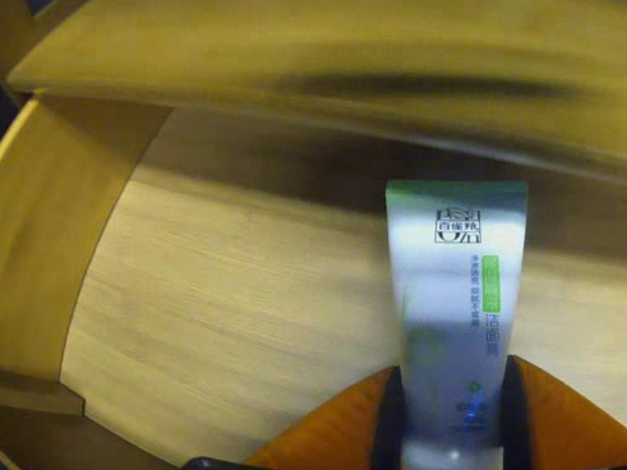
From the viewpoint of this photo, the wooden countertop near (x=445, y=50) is 5 inches away.
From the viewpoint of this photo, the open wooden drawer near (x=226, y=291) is 9 inches away.
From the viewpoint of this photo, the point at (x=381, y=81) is 5 inches away.
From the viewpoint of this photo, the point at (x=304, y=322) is 8 inches away.
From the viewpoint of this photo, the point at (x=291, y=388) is 8 inches away.
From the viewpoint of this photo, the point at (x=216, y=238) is 10 inches away.
